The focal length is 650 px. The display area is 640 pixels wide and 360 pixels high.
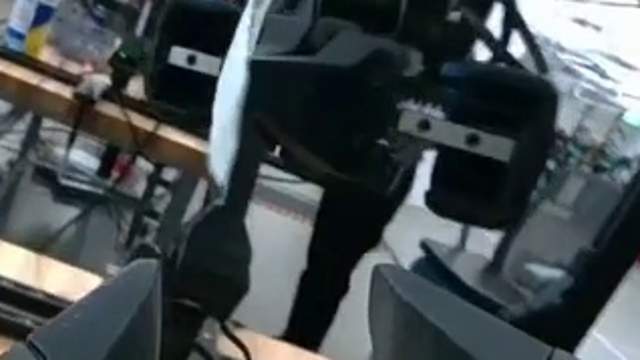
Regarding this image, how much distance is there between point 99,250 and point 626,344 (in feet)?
10.051

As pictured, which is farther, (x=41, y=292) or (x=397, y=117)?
(x=41, y=292)

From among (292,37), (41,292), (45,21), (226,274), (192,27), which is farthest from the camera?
(45,21)

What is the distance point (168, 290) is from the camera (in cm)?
61.1

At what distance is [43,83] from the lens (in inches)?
60.77

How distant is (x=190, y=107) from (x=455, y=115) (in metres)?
0.137

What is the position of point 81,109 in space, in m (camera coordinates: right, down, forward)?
(-0.609, -0.181, 1.593)

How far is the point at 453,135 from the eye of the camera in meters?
0.280

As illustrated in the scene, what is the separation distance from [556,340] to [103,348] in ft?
2.273

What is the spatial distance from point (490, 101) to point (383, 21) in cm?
6.7

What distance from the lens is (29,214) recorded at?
2486 millimetres

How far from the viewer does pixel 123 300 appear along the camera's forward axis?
0.275 feet

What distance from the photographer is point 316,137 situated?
274 millimetres

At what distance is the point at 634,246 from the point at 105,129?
1.273 meters

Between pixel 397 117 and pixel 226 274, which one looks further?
pixel 226 274

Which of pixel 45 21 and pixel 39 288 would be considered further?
pixel 45 21

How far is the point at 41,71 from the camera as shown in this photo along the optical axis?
162.3 centimetres

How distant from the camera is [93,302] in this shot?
84mm

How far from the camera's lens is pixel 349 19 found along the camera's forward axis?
31.7 cm

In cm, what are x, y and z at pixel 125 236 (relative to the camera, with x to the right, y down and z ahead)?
(-84.5, 24.5, 274.0)

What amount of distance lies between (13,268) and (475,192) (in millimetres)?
590

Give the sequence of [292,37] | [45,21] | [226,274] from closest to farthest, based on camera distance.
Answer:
[292,37] → [226,274] → [45,21]

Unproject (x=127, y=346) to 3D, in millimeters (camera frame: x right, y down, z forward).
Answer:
(-22, 20, 73)
